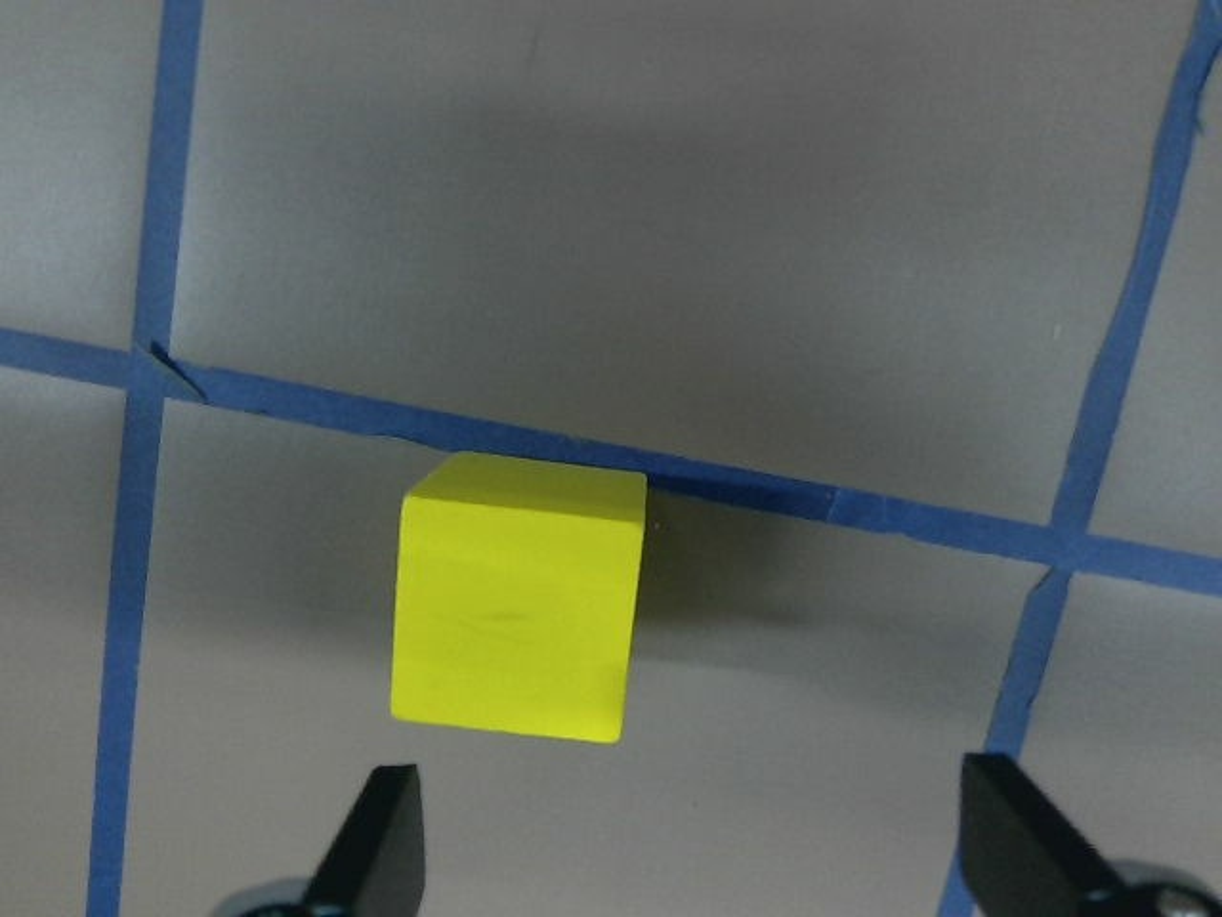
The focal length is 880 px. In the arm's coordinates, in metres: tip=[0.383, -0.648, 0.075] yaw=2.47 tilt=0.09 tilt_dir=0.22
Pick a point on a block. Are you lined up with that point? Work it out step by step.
Block: pixel (518, 619)
Where the gripper would land: (679, 631)
Offset right in the picture ≈ -0.034 m
Offset up in the picture ≈ 0.020 m
Picture right, in the arm's axes = (cos(yaw), sin(yaw)) = (cos(2.47), sin(2.47)) = (-0.783, 0.622)
Picture up, in the arm's axes = (-sin(yaw), cos(yaw)) = (-0.622, -0.783)
Move = offset right × picture right + offset up × picture up = -0.034 × (-0.783, 0.622) + 0.020 × (-0.622, -0.783) = (0.014, -0.037) m
Goal = tip + move = (0.383, -0.648) + (0.014, -0.037) = (0.397, -0.685) m
Distance to move = √(0.014² + (-0.037)²) = 0.040 m
Lined up (within 0.02 m)? 0.040 ≥ 0.02, so no
